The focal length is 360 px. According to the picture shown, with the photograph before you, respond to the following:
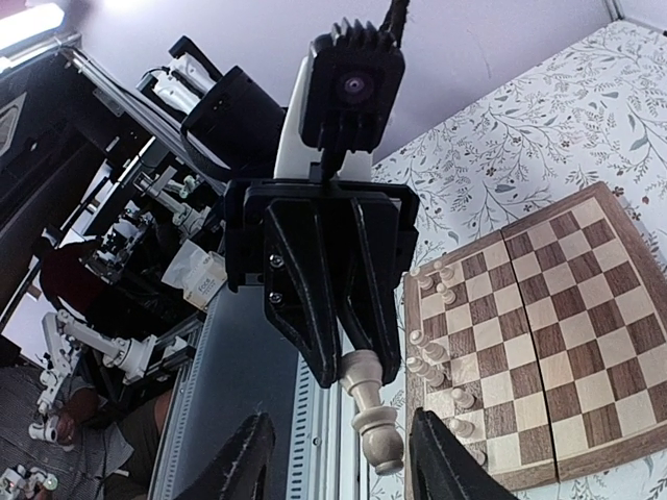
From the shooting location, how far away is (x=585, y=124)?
0.414m

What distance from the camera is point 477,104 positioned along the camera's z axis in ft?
2.093

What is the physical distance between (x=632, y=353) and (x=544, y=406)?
8.9 centimetres

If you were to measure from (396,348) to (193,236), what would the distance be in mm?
1430

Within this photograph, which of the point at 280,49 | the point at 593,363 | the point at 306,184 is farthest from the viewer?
the point at 280,49

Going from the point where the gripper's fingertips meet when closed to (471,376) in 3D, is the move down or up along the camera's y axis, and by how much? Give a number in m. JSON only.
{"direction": "down", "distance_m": 0.073}

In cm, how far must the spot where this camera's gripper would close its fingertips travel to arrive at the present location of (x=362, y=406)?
1.3

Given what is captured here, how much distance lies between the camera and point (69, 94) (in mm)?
694

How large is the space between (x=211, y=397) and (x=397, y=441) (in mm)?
654

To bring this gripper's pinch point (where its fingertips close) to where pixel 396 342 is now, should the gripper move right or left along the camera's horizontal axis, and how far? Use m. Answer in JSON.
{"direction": "right", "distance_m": 0.020}

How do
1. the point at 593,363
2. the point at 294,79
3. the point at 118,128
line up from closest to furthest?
the point at 593,363 < the point at 294,79 < the point at 118,128

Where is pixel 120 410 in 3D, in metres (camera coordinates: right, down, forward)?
(-0.701, 0.533, 0.929)

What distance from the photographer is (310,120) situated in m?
0.130

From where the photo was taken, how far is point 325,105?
125 millimetres

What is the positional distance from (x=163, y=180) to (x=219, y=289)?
0.353m

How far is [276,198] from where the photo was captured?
152 mm

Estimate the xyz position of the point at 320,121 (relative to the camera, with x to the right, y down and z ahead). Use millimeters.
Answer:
(-6, -48, 130)

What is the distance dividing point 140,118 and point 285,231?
0.786 meters

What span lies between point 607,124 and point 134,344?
1273mm

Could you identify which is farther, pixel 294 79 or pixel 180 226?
pixel 180 226

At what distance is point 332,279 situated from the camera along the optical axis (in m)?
0.147

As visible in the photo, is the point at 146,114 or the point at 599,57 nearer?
the point at 599,57

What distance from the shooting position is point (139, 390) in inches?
37.25

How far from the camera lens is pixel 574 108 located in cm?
44.5

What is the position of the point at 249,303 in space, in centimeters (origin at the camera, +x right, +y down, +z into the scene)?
(-18.9, 12.3, 76.0)

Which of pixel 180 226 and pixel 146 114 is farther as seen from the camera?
pixel 180 226

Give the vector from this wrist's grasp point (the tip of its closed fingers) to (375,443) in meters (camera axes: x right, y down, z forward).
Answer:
(0.010, 0.005, 0.000)
